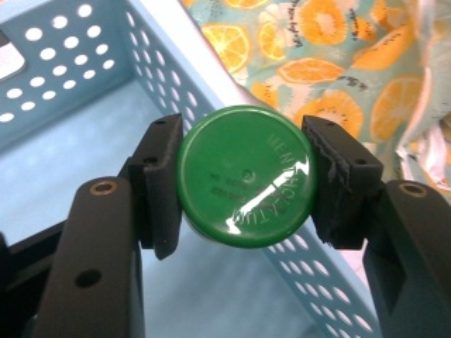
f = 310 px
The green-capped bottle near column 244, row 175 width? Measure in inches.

1.4in

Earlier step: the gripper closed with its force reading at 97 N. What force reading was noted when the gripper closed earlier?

97 N

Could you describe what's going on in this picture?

A black two-fingered gripper is holding a round item with a shiny green top, seen from directly above. Beneath it is a light blue plastic basket with rows of round holes in its sides. To the upper right is a crinkled material printed with orange slices on a pale green background.

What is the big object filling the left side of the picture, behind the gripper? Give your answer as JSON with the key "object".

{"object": "light blue plastic basket with round holes"}

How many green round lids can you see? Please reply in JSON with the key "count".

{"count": 1}

